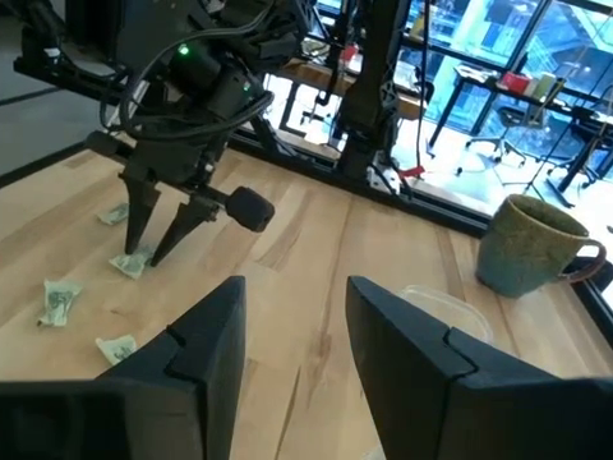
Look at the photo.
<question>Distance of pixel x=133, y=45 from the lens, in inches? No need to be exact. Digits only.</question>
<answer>12</answer>
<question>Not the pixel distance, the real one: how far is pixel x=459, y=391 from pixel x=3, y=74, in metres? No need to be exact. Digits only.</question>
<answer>3.71</answer>
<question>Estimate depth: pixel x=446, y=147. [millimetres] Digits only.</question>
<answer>4245</answer>
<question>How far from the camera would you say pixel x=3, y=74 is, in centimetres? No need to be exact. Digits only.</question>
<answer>280</answer>
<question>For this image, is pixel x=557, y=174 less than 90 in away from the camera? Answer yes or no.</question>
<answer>No</answer>
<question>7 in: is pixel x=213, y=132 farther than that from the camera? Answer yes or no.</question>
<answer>Yes</answer>
